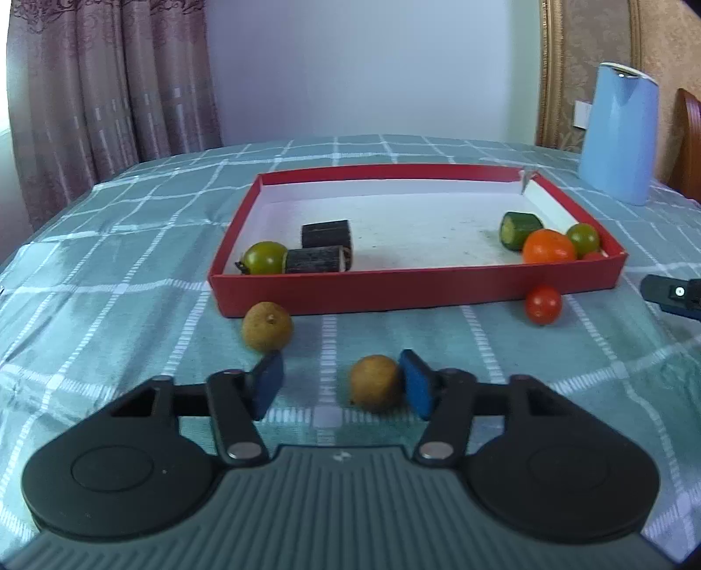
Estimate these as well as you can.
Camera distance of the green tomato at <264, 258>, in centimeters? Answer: The green tomato at <264, 258> sits about 20.1 cm away.
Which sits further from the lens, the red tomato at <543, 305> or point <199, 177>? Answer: Point <199, 177> is the more distant one.
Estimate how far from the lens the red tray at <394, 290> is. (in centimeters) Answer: 18.6 cm from the camera.
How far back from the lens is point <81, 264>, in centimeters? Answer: 26.5 cm.
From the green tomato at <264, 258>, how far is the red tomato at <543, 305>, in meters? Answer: I get 0.179 m.
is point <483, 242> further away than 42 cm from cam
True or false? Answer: False
